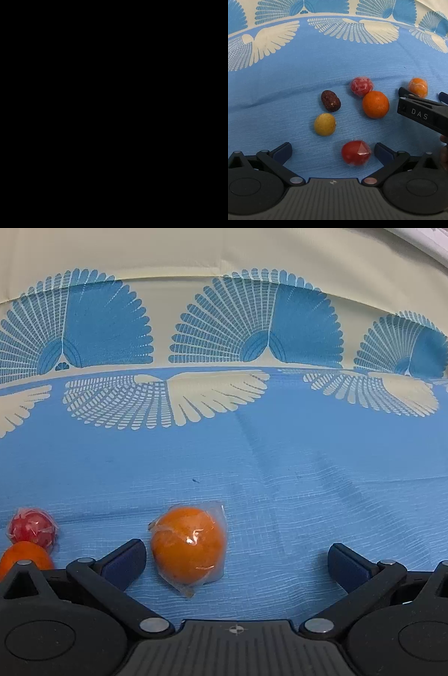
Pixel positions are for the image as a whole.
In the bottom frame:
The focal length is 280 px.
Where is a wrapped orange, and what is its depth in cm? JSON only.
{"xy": [188, 546], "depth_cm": 12.1}
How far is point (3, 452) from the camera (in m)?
0.217
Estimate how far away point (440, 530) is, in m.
0.158
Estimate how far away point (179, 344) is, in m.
0.356
